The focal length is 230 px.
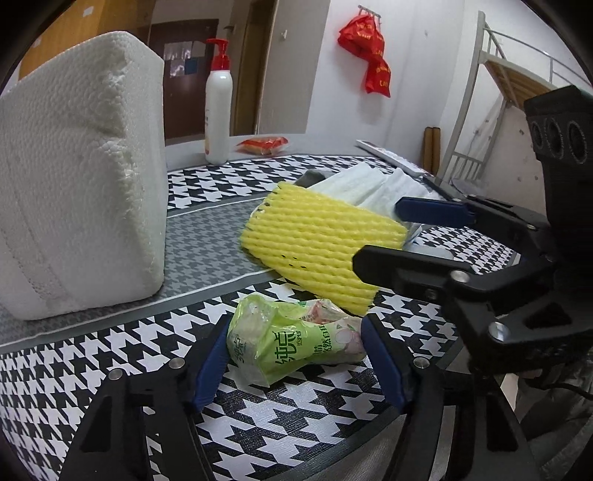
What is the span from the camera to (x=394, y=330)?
146 millimetres

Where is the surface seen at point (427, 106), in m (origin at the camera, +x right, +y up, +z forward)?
(1.217, 1.411, 1.533)

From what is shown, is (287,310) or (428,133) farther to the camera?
(428,133)

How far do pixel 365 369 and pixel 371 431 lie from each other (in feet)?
0.133

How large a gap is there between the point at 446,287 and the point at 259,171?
291 mm

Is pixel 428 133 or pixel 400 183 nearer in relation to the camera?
pixel 400 183

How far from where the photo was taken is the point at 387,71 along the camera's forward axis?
3.463ft

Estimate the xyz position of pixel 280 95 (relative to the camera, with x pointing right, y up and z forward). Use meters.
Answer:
(-0.134, 1.222, 1.403)

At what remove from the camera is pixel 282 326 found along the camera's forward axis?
9.5cm

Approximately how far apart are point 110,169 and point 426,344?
0.712 ft

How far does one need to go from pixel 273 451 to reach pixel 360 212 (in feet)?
0.516

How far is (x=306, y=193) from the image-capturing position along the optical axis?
6.75 inches

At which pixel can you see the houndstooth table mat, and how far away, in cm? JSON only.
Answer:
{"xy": [334, 417], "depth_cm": 9.9}

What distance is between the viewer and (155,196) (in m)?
0.147

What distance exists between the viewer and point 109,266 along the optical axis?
10.1 centimetres

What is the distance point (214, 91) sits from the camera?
23.2cm

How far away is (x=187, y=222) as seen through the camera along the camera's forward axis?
0.657 feet

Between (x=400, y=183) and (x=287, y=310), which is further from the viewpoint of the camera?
(x=400, y=183)

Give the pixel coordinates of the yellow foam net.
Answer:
(318, 245)

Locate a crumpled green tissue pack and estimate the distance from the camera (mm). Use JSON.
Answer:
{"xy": [292, 348], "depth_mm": 92}
